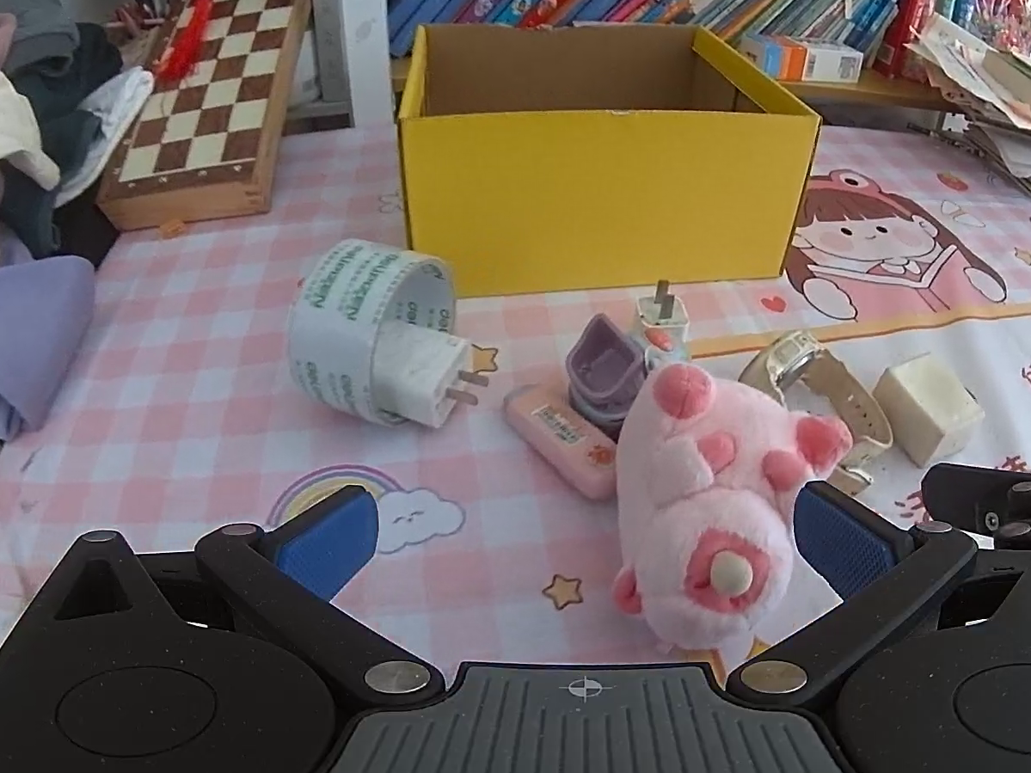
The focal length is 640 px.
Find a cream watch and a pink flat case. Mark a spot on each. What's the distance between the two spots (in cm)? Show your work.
Cream watch: pixel (824, 386), depth ≈ 33.4 cm
Pink flat case: pixel (561, 438), depth ≈ 28.4 cm
Offset across the image ≈ 14.1 cm
Depth offset = 33.4 - 28.4 = 5.0 cm
Straight-line distance = √(offset across the image² + depth offset²) = √(14.1² + 5.0²) = 15.0 cm
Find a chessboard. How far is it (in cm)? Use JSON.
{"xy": [213, 85], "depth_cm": 44.2}
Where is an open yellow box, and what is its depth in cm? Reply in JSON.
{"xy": [604, 180], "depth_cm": 34.7}
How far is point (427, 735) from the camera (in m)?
0.051
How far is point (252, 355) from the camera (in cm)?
33.5
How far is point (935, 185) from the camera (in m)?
0.579
